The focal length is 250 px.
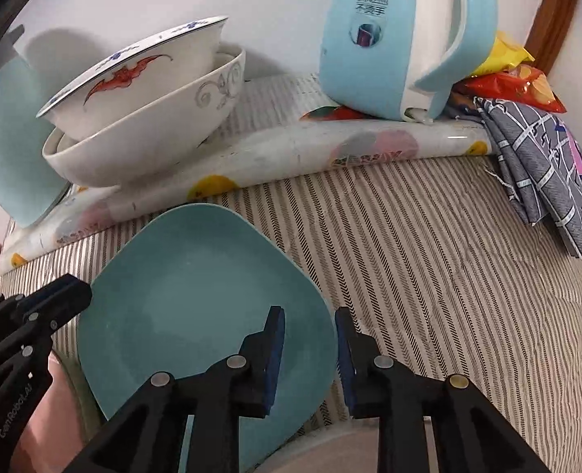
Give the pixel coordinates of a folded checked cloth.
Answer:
(549, 164)

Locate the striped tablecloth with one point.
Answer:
(447,258)

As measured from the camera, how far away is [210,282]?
0.147 meters

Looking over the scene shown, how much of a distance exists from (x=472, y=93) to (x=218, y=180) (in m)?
0.337

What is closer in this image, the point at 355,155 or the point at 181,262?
the point at 181,262

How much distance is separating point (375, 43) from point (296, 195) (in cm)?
14.7

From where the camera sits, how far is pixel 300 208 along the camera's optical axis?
0.570 feet

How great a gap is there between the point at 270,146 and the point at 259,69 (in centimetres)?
18.5

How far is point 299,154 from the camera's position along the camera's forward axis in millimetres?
168

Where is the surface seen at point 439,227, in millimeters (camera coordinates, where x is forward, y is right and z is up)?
(166, 111, 8)

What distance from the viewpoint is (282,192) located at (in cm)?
18.0

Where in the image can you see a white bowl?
(337, 466)

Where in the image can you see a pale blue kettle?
(402, 41)

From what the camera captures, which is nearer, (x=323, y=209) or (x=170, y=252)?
(x=170, y=252)

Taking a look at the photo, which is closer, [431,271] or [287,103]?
[431,271]

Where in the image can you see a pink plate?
(55, 413)

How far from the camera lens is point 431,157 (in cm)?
19.1

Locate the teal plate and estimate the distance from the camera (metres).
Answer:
[198, 299], 0.145 metres

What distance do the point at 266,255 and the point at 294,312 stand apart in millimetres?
35

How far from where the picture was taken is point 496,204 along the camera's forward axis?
0.583ft

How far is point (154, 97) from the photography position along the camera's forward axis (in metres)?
0.125

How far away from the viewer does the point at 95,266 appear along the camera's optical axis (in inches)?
6.11

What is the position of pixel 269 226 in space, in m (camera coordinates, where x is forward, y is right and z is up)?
(0.167, -0.014, 0.007)
